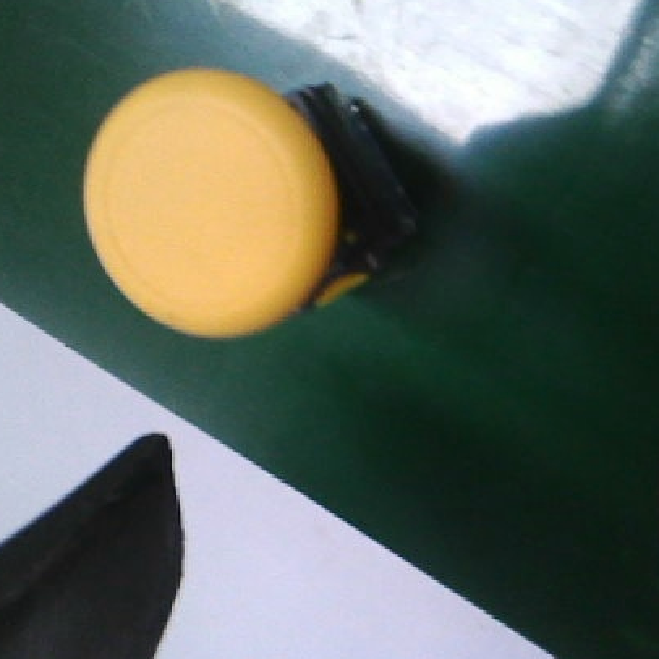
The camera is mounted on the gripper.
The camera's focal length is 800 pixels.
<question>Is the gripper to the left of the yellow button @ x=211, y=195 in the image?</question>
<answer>No</answer>
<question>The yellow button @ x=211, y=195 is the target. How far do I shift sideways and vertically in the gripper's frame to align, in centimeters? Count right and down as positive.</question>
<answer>[-3.2, -4.1]</answer>
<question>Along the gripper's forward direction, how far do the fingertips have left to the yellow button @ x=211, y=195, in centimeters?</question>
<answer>1.2</answer>
